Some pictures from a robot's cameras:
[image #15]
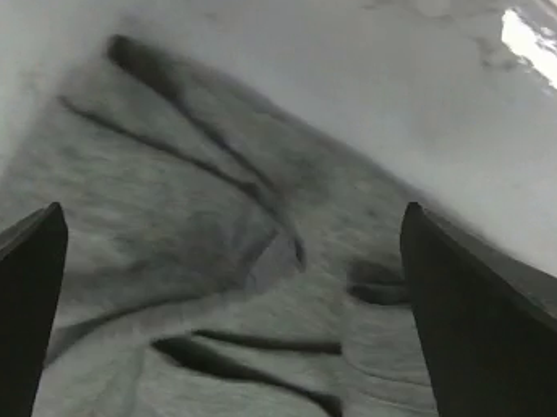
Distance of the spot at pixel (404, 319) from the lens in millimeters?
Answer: 185 millimeters
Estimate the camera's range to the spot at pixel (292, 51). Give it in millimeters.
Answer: 162 millimeters
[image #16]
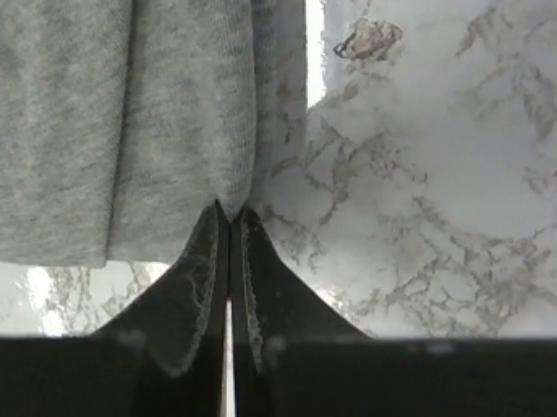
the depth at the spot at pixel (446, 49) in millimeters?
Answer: 119 millimeters
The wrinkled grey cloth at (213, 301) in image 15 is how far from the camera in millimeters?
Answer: 192 millimeters
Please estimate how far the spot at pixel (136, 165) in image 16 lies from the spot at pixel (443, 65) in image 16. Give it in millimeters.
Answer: 74 millimeters
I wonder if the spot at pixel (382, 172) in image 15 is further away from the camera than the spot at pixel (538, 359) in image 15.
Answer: yes
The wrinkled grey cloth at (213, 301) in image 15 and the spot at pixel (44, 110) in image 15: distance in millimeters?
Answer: 76 millimeters
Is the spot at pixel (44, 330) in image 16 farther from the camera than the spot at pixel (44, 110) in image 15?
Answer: yes
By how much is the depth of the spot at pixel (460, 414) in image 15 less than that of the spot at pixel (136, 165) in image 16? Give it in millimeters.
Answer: 31 millimeters
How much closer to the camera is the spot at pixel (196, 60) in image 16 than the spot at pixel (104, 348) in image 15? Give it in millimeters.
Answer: 79 millimeters
